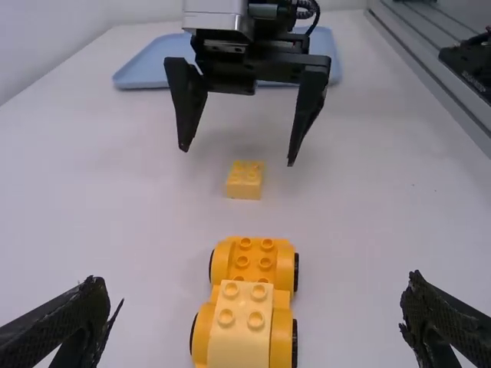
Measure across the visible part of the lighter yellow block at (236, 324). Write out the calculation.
True size ≈ 3.1 cm
Endpoints: (212, 323), (270, 326)
Size in pixels = √((270 − 212)² + (326 − 323)²) = 58 px
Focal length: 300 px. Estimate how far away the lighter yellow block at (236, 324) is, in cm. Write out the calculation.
Distance = focal length × true size / size in pixels = 300 × 3.1 / 58 = 16.0 cm
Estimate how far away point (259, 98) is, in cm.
43.4
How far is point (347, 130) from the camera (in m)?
0.358
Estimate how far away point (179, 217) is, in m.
0.273
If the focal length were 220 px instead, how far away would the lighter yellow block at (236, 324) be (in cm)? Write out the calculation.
Distance = focal length × true size / size in pixels = 220 × 3.1 / 58 = 11.8 cm
